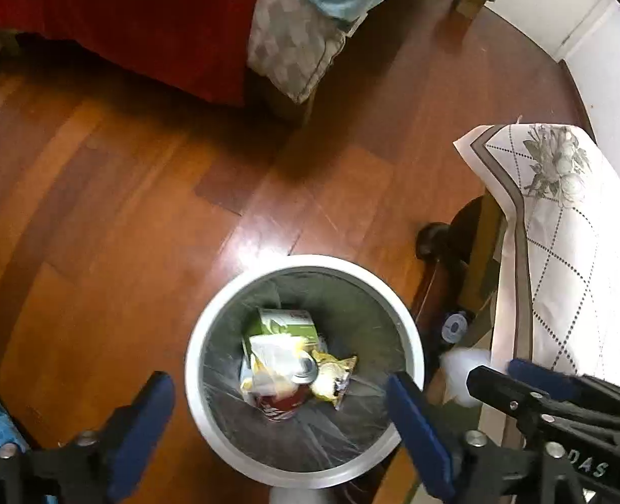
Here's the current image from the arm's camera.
Does the gap between the lens and the yellow snack bag exceed 20 cm? (yes/no)
It may not be in the frame, in which case answer 'skip'.
yes

Where in the image do you see a wooden floor, and how far from the camera (in centimeters)? It may not be in the frame, in which case answer 'skip'.
(98, 209), 56.3 cm

